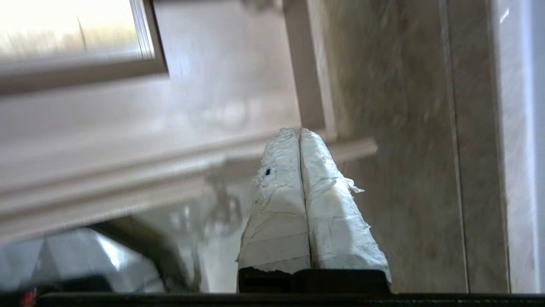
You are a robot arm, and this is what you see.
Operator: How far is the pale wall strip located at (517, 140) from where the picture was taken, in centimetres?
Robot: 32.4 cm
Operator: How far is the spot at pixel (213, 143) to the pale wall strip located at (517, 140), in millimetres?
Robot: 477 mm
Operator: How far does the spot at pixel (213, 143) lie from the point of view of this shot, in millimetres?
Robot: 557 mm
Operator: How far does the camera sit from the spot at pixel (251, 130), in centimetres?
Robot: 57.5 cm
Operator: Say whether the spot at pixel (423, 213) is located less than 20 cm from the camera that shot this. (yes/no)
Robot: No
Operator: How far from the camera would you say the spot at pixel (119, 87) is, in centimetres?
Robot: 49.8 cm
